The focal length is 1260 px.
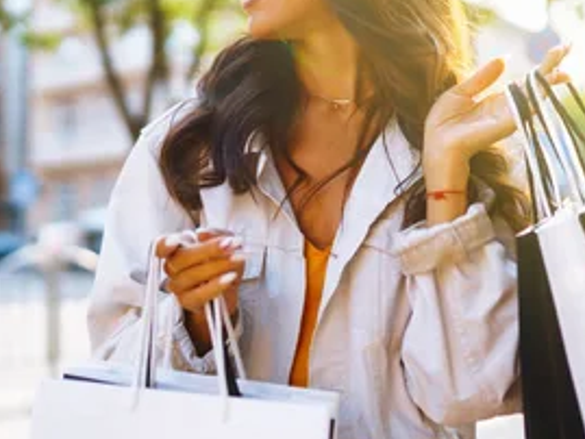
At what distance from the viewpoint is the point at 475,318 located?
5.94 feet

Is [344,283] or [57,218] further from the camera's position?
[57,218]

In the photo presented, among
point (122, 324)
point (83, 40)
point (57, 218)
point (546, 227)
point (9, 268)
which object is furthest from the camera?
point (57, 218)

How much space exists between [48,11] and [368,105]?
1930 inches

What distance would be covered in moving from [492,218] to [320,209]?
29 centimetres

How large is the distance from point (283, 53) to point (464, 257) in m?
0.58

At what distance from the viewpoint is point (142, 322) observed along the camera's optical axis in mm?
1713

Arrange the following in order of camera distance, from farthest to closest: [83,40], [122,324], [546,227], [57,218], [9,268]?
[57,218], [83,40], [9,268], [122,324], [546,227]

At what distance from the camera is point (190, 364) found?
1899 mm

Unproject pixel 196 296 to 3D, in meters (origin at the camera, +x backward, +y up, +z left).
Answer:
(-1.70, -0.10, 0.13)

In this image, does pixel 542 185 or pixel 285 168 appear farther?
pixel 285 168

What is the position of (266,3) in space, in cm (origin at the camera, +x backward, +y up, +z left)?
(-203, 35, 4)

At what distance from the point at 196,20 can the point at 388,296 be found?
1013cm

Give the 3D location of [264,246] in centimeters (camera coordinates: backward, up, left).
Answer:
(-202, -4, 5)

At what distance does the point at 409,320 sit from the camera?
1.92 metres

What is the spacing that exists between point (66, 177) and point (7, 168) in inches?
192

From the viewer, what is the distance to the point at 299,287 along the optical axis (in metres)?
1.98

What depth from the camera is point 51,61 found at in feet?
179

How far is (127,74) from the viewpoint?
50206 millimetres

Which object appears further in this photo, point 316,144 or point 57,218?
point 57,218

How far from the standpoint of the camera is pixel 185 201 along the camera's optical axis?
2.08 meters

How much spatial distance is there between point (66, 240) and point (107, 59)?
3535 centimetres

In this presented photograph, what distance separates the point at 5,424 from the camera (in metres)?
8.23
